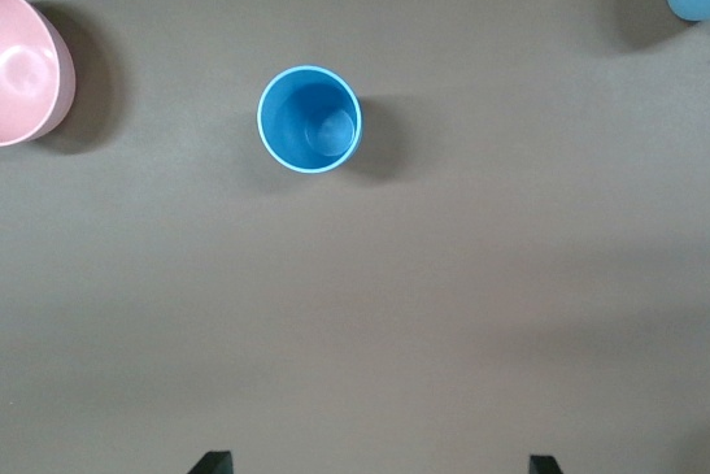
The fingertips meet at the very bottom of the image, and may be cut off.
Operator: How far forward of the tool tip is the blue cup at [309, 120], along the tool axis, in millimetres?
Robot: Around 332 mm forward.
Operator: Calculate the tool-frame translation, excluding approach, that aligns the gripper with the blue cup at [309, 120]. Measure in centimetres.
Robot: Move the gripper 8.9 cm left and 17.7 cm up.
